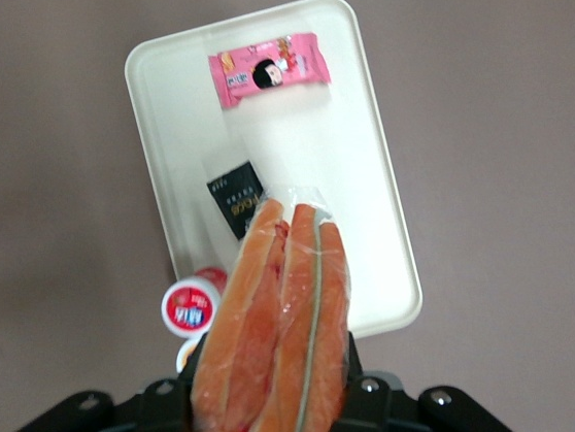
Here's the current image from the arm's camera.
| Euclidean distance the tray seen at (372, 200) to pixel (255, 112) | 7 in |
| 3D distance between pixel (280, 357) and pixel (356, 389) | 1 in |
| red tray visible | N |
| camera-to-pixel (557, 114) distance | 17 in |
